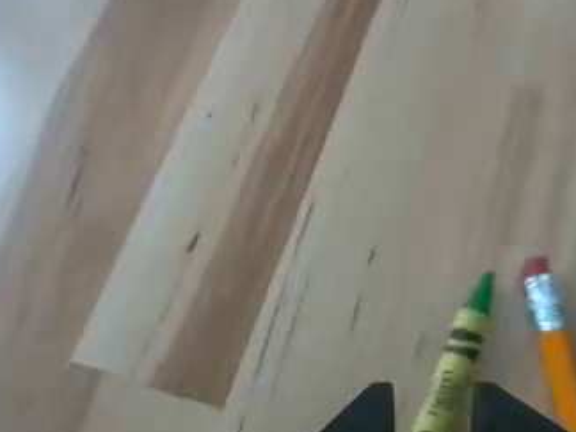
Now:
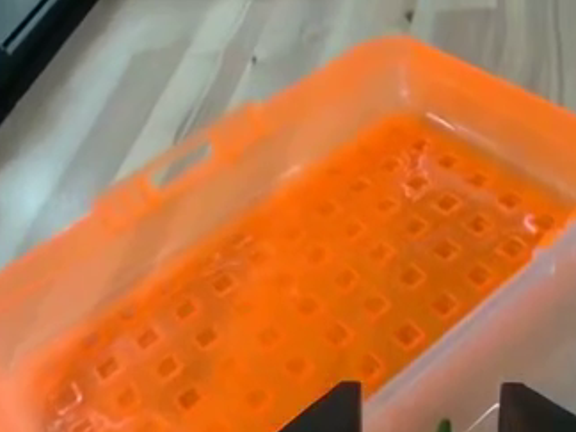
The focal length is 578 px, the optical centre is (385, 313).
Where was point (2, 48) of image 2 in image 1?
out of view
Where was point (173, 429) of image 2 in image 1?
out of view
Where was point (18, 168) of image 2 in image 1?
out of view
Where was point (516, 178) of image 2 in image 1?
out of view
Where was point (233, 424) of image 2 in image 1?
out of view
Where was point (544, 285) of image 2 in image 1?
out of view
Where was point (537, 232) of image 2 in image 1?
out of view
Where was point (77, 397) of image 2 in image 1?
out of view
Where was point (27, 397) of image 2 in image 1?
out of view
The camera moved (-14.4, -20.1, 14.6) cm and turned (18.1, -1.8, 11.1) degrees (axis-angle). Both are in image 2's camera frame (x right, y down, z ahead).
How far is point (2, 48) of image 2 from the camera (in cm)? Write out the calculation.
Same point in image 1: out of view, so can't triangulate
Depth ≈ 33.5 cm
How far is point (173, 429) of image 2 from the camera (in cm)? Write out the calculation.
Same point in image 1: out of view, so can't triangulate
Depth ≈ 18.8 cm
